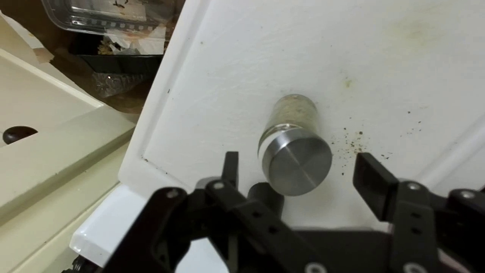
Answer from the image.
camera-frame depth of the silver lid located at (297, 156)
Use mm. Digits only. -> 171
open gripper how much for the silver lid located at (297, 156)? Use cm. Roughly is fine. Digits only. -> 4
